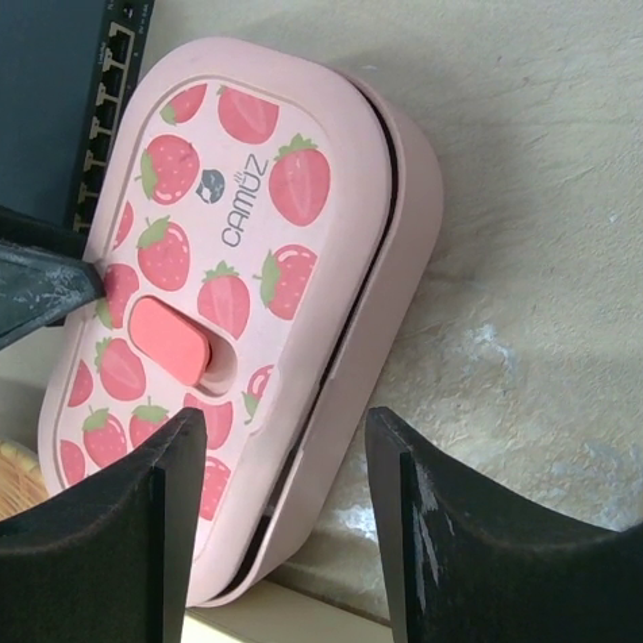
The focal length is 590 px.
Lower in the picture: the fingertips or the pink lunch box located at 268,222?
the fingertips
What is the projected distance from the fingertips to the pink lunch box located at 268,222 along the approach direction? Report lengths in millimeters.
59
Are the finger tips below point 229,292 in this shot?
yes
